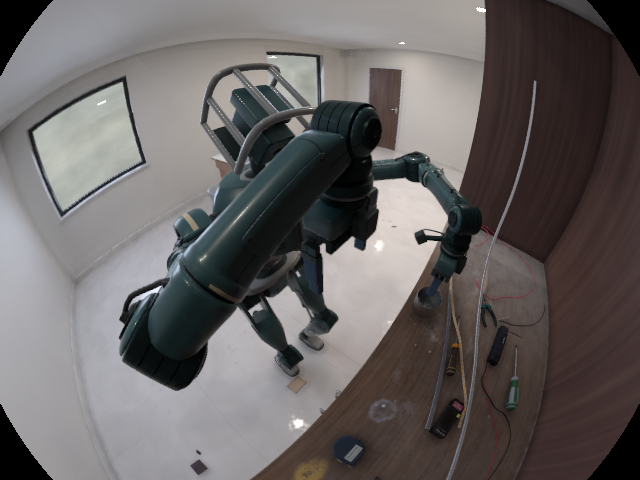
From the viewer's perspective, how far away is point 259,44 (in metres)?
2.465

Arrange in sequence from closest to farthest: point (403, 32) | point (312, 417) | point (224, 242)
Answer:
point (224, 242), point (312, 417), point (403, 32)

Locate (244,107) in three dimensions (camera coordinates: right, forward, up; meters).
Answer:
(-0.147, 0.348, 0.257)

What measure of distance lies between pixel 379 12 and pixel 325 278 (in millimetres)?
2987

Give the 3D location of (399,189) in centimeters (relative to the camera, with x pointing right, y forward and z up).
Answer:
(124.0, 316.0, 78.8)

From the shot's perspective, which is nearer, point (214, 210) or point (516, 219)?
point (214, 210)

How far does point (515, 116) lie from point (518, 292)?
69.8 cm

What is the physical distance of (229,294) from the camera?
0.150m

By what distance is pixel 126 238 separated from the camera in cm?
227.8

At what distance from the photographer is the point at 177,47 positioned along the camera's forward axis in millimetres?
1614

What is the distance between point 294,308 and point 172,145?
2760 mm

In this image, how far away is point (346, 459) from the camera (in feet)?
0.901

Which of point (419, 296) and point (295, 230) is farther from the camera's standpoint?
point (419, 296)

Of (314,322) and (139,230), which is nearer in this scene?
(314,322)

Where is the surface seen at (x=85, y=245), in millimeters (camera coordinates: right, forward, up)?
(-3259, 1727, -76)

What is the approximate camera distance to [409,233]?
2344 millimetres

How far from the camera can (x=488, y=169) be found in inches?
27.93

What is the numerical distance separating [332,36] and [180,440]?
539.6cm

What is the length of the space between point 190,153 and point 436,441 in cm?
367.6

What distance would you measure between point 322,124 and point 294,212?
96 millimetres

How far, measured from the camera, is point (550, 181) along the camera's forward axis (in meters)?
0.508

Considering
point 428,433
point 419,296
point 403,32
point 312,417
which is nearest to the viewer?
point 428,433

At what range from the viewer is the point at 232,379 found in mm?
1199
